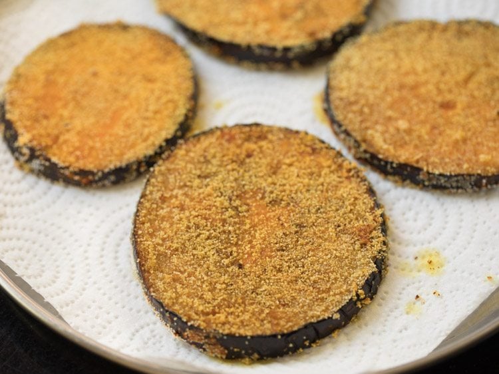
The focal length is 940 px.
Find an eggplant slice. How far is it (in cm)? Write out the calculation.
Location: (258, 241)
Edge pixels: (132, 235), (386, 247)
Size in the image = sqrt((386 - 132)**2 + (247 - 235)**2) = 254 px
Real size ~ 8.3 cm
Depth = focal length * real size / size in the image = 940 * 8.3 / 254 = 30.7 cm
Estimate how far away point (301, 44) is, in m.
0.364
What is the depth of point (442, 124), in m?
0.337
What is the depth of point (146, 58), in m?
0.369
